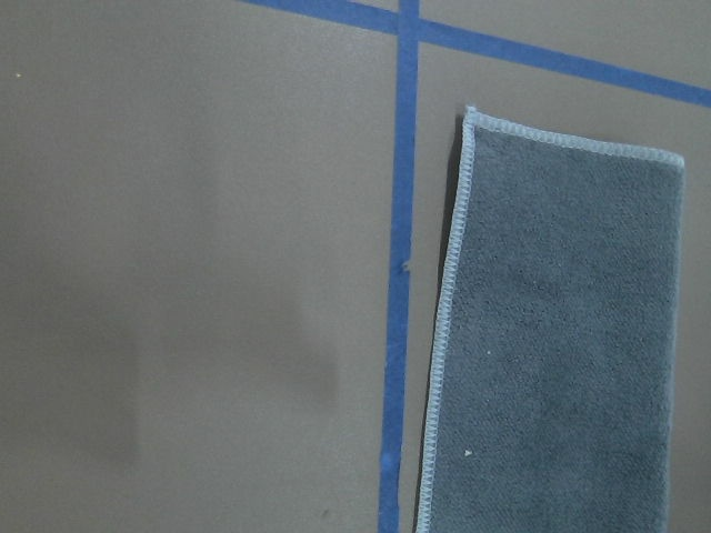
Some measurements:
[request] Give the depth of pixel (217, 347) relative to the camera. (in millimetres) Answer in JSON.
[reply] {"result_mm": 195}
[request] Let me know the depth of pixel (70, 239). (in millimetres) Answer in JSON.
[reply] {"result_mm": 177}
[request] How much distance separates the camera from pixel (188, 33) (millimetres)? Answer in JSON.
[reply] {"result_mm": 191}
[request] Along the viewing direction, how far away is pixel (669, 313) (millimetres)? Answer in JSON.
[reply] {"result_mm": 265}
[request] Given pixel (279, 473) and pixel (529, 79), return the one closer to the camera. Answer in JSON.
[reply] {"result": "pixel (279, 473)"}
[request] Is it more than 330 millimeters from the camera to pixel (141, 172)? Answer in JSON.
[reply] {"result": false}
